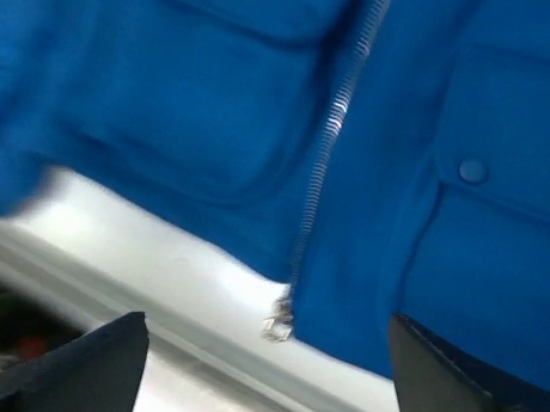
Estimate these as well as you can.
- gripper axis vs the blue jacket at x=432, y=151: inside 4.5 centimetres? Return a boolean.
- False
- Along the approach axis only, how far from the fingertips to the blue jacket at x=432, y=151, in centimetres? A rough figure will do. Spell it out.
- Fourteen centimetres
- Hey, is the zipper teeth at x=338, y=108 within 30 centimetres of your fingertips right now? Return a boolean.
- True
